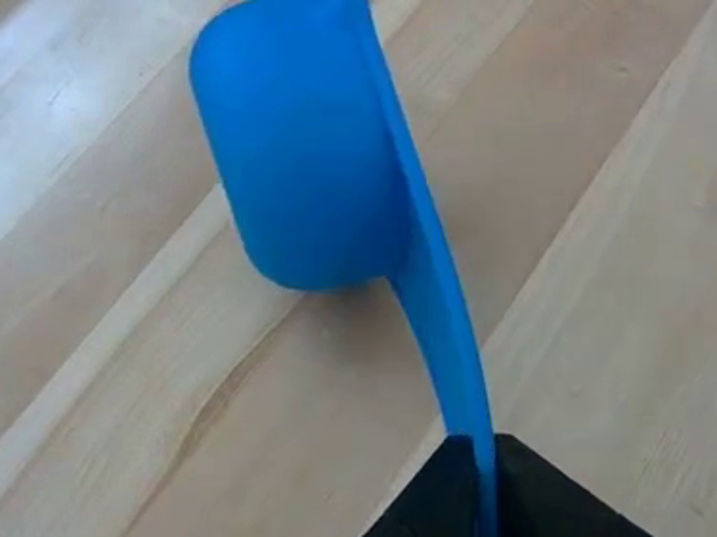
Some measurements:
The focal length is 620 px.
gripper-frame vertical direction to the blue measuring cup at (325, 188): up
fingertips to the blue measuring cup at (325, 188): 6.2 cm
